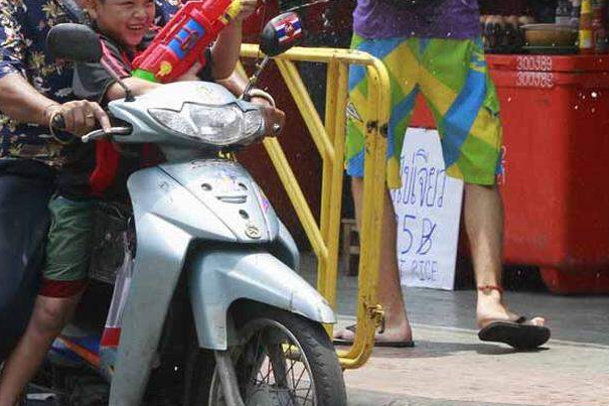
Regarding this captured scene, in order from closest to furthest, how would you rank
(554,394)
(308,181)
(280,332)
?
(280,332)
(554,394)
(308,181)

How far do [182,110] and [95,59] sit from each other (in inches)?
9.8

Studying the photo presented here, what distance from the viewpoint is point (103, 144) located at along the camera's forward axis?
1208 cm

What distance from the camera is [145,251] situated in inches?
459

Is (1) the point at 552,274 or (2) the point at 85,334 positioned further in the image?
(1) the point at 552,274

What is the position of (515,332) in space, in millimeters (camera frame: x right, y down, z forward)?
(707, 434, 16408)

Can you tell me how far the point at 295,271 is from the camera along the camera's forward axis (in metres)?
11.8

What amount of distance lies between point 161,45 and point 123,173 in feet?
1.32

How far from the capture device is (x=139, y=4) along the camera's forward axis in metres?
12.3

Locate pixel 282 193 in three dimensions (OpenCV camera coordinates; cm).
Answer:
(-9, -4, 2100)

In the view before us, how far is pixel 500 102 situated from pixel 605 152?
0.58m

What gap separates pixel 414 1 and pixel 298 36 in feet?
13.0

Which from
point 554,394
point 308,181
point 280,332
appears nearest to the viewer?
point 280,332

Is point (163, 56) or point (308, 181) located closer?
point (163, 56)

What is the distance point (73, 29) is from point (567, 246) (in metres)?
7.75

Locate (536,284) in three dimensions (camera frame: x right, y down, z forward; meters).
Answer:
(0.94, 0.33, 19.84)

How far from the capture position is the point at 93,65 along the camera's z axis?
12065 mm

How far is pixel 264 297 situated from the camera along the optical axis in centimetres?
1134

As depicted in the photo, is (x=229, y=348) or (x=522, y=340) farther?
(x=522, y=340)

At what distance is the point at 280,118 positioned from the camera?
1219 cm

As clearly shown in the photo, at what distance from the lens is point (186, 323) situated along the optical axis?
11854 millimetres

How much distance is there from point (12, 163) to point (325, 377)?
1574mm

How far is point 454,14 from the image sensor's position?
16253mm
